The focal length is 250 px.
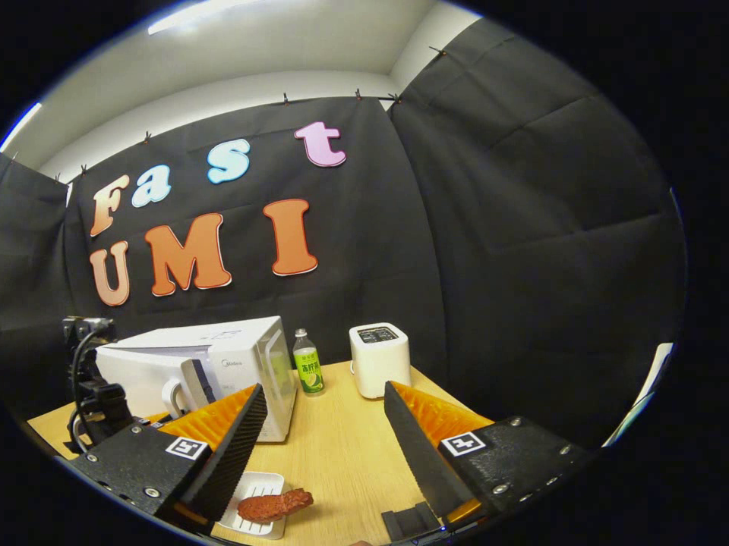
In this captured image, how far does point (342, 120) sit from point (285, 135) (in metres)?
0.282

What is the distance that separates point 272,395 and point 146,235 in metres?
0.875

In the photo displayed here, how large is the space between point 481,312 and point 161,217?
1265mm

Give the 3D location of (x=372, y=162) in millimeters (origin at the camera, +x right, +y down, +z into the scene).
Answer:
(51, -516, 904)

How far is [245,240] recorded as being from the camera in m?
0.772

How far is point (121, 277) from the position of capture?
596 millimetres

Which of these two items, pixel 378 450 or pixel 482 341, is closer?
pixel 378 450

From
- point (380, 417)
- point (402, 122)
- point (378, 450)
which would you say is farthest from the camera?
point (402, 122)

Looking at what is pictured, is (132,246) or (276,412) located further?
(132,246)

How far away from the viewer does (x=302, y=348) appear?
0.560 m

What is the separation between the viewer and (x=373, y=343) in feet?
1.678

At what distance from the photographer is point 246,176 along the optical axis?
77.9 centimetres

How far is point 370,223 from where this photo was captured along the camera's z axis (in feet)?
2.895

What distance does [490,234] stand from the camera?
2.276ft

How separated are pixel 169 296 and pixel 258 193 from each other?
56.4cm

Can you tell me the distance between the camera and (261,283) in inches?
30.85

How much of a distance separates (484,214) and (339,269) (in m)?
0.549

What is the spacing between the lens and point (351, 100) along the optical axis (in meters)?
0.928

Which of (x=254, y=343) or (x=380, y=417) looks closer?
(x=254, y=343)

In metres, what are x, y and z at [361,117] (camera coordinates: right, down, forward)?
(0.026, -0.838, 0.919)

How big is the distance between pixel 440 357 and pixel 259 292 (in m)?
0.757

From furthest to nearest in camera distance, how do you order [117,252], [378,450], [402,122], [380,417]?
[402,122] > [117,252] > [380,417] > [378,450]

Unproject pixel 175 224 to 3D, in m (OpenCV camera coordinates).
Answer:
(-0.709, -0.225, 0.695)
